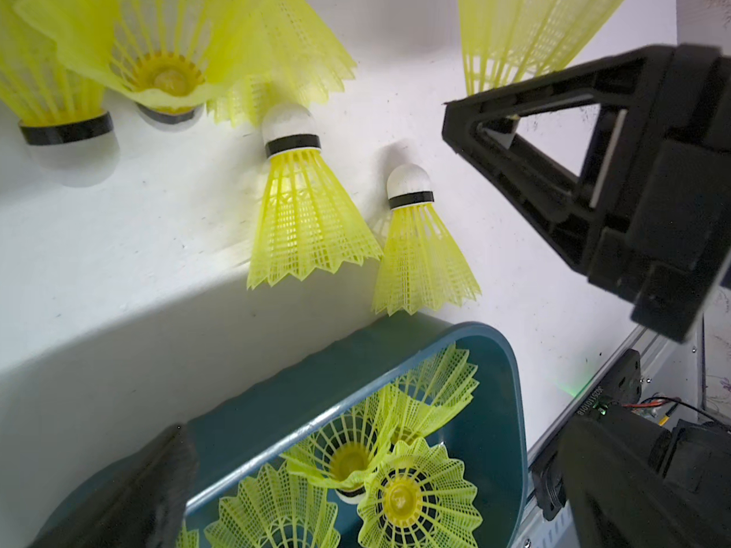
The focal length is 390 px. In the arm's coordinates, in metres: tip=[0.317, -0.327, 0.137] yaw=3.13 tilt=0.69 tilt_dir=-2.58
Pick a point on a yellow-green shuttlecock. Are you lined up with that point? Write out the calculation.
Yellow-green shuttlecock: at (272, 532)
Going straight down, the gripper lands at: (244, 303)
Gap right in the picture: about 0.008 m
Gap up in the picture: about -0.122 m
Picture right, in the arm's axes = (cos(yaw), sin(yaw)) = (cos(3.13), sin(3.13)) = (-1.000, 0.012)
Picture up, in the arm's axes = (-sin(yaw), cos(yaw)) = (-0.012, -1.000)
Move = gap right * picture right + gap up * picture up = 0.008 * (-1.000, 0.012) + (-0.122) * (-0.012, -1.000) = (-0.007, 0.122) m
Goal = tip + move = (0.317, -0.327) + (-0.007, 0.122) = (0.310, -0.205) m
Length of the move = sqrt((-0.007)^2 + 0.122^2) = 0.122 m
Lined up (within 0.02 m)? 0.122 >= 0.02, so no
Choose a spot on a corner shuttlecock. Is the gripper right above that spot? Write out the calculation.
Corner shuttlecock: at (426, 277)
Going straight down, the gripper lands at: (244, 303)
Gap right in the picture: about 0.082 m
Gap up in the picture: about 0.010 m
Picture right, in the arm's axes = (cos(yaw), sin(yaw)) = (cos(3.13), sin(3.13)) = (-1.000, 0.012)
Picture up, in the arm's axes = (-sin(yaw), cos(yaw)) = (-0.012, -1.000)
Move = gap right * picture right + gap up * picture up = 0.082 * (-1.000, 0.012) + 0.010 * (-0.012, -1.000) = (-0.082, -0.009) m
Goal = tip + move = (0.317, -0.327) + (-0.082, -0.009) = (0.235, -0.336) m
Length of the move = sqrt((-0.082)^2 + (-0.009)^2) = 0.082 m
Lined up (within 0.02 m)? 0.082 >= 0.02, so no
